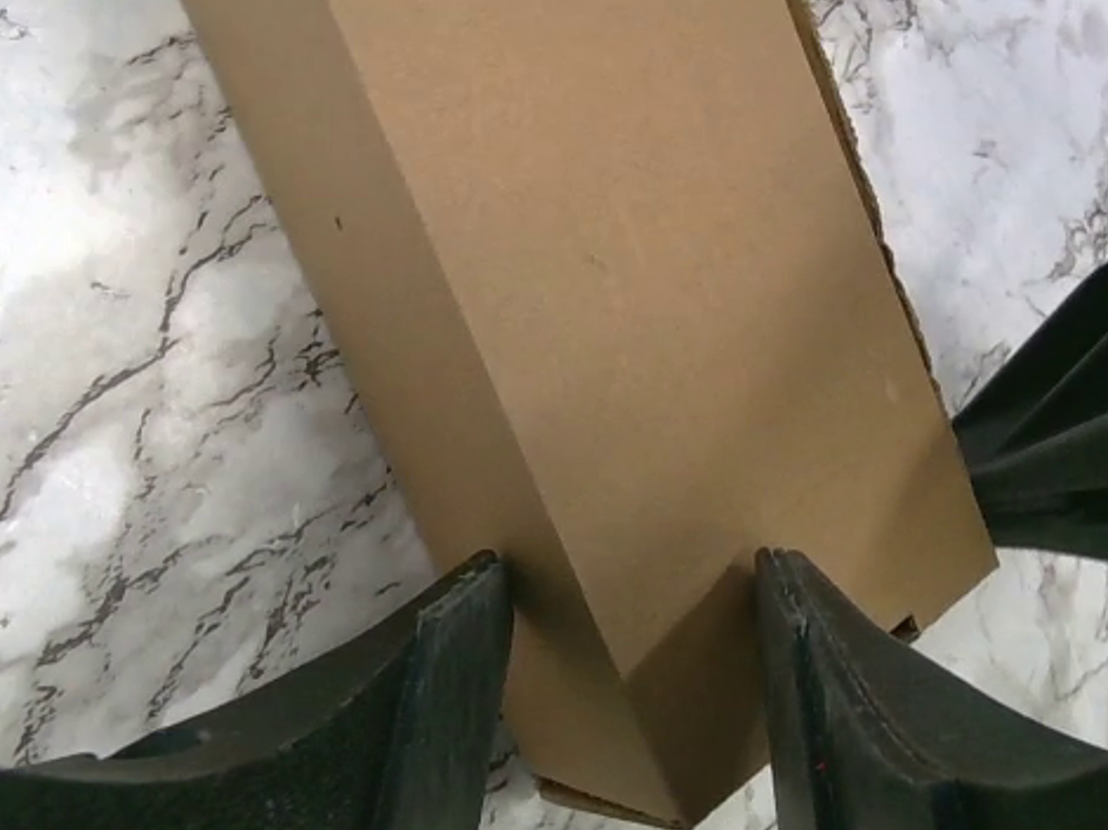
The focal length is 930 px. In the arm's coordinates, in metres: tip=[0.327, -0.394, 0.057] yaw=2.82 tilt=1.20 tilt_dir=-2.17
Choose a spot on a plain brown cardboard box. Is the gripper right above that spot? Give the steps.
Plain brown cardboard box: pixel (536, 119)
Spot straight below the gripper: (633, 570)
Gap right in the image ≈ -0.028 m
Gap up in the image ≈ 0.064 m
Image right, in the arm's axes = (cos(yaw), sin(yaw)) = (cos(2.82), sin(2.82)) = (-0.949, 0.316)
Image up, in the arm's axes = (-sin(yaw), cos(yaw)) = (-0.316, -0.949)
Move = gap right × image right + gap up × image up = -0.028 × (-0.949, 0.316) + 0.064 × (-0.316, -0.949) = (0.006, -0.070) m
Goal = tip + move = (0.327, -0.394) + (0.006, -0.070) = (0.333, -0.464) m
Distance to move = √(0.006² + (-0.070)²) = 0.070 m
Lined up (within 0.02 m)? 0.070 ≥ 0.02, so no
